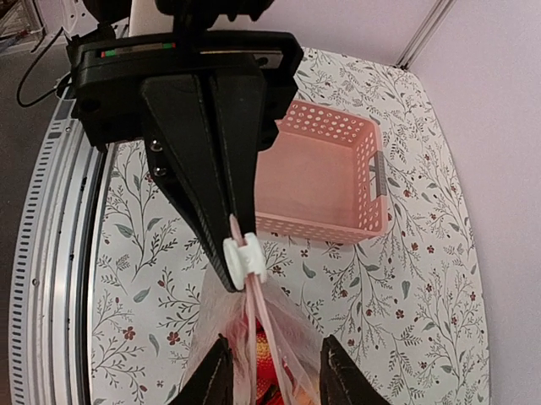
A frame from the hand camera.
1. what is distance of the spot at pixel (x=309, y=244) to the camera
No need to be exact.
approx. 44 centimeters
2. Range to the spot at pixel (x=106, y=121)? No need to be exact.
approx. 10 centimeters
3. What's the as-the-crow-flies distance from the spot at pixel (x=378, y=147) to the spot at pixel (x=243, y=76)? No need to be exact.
approx. 38 centimeters
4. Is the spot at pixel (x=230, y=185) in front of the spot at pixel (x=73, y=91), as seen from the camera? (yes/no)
yes
